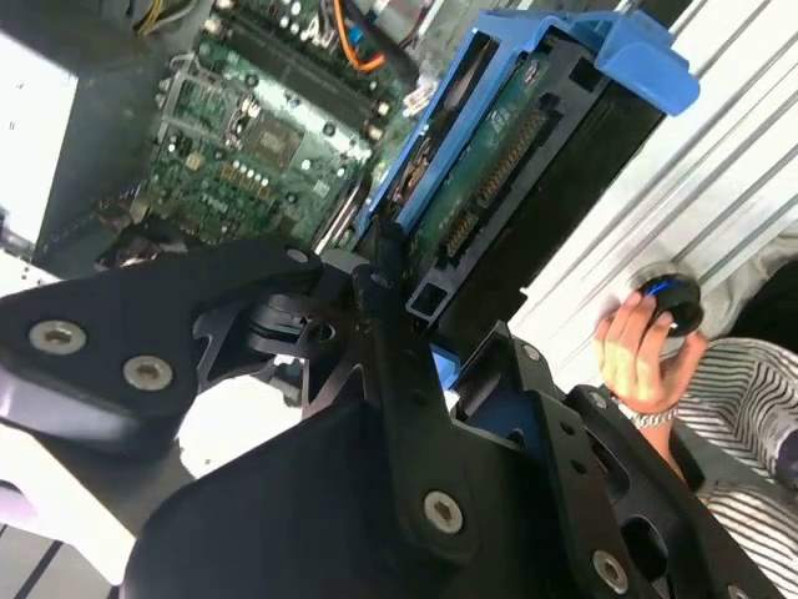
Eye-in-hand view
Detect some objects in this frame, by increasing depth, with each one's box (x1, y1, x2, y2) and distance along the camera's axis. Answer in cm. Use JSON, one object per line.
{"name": "green circuit board", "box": [406, 54, 549, 277], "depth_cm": 11.0}
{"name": "orange cable", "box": [333, 0, 385, 71], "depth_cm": 36.5}
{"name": "green circuit board", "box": [143, 39, 374, 245], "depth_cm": 44.7}
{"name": "metal bracelet", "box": [618, 402, 678, 429], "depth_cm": 56.4}

